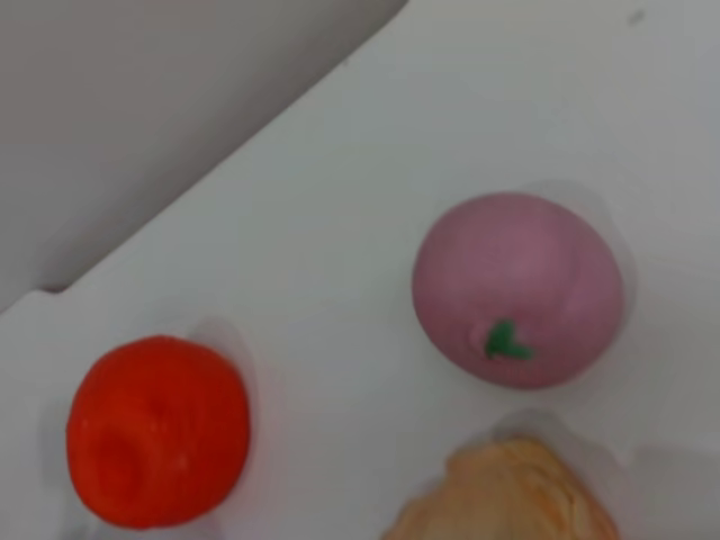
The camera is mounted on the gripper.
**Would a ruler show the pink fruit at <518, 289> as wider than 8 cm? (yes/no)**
No.

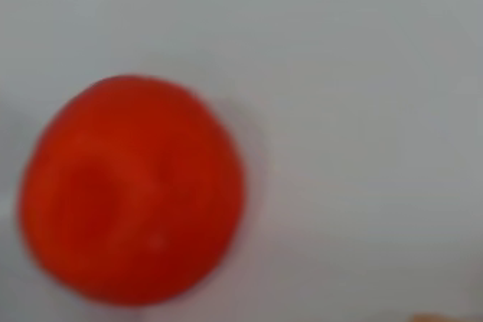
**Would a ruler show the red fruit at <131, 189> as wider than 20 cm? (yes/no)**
No.

